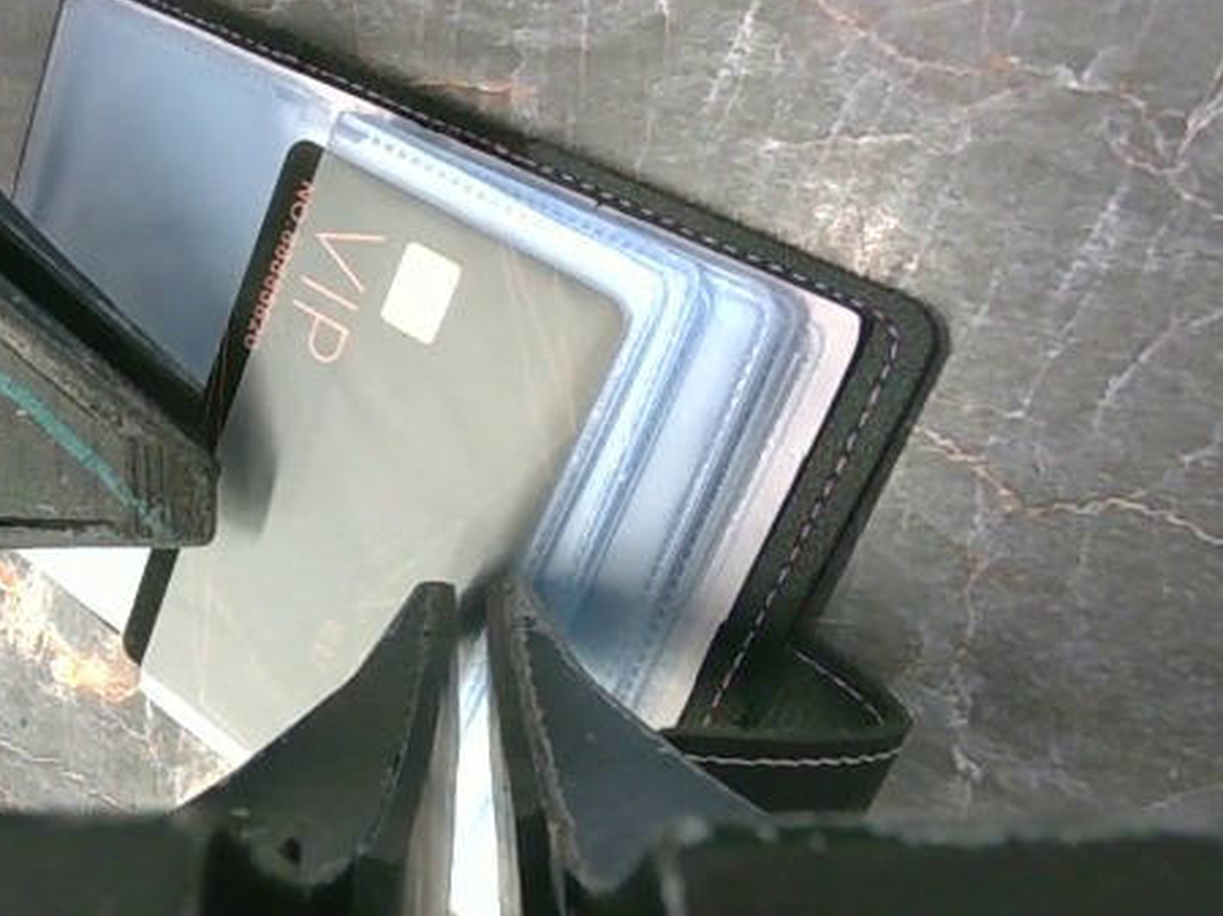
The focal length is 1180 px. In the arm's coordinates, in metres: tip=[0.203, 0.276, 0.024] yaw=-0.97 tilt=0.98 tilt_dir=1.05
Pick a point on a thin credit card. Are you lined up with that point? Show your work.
Thin credit card: pixel (419, 351)
Where the gripper would land if lowered vertically: (540, 591)
Error right in the picture ≈ -0.010 m
Error up in the picture ≈ 0.033 m
Picture right, in the arm's axes = (cos(yaw), sin(yaw)) = (cos(-0.97), sin(-0.97)) = (0.565, -0.825)
Picture up, in the arm's axes = (-sin(yaw), cos(yaw)) = (0.825, 0.565)
Move = error right × picture right + error up × picture up = -0.010 × (0.565, -0.825) + 0.033 × (0.825, 0.565) = (0.022, 0.027) m
Target = tip + move = (0.203, 0.276) + (0.022, 0.027) = (0.225, 0.303) m
Distance to move = √(0.022² + 0.027²) = 0.035 m
Lined up (within 0.02 m)? 0.035 ≥ 0.02, so no
